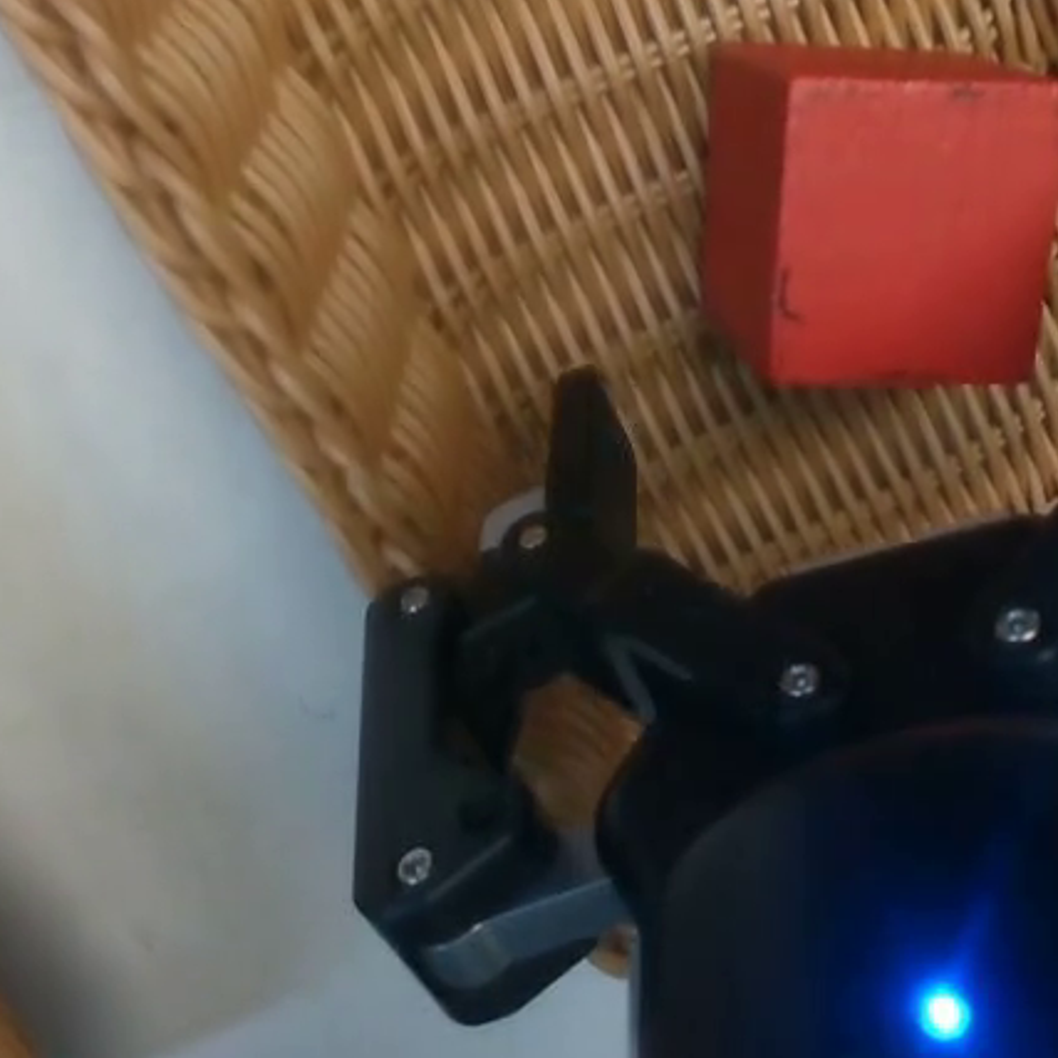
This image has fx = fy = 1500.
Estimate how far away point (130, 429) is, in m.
0.30
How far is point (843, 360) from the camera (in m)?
0.26
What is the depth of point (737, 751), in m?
0.14
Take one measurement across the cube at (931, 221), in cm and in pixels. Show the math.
Actual size ≈ 6.7 cm
Opposite edges: (704, 210), (1056, 228)
Apparent size = √((1056 - 704)² + (228 - 210)²) = 352 px
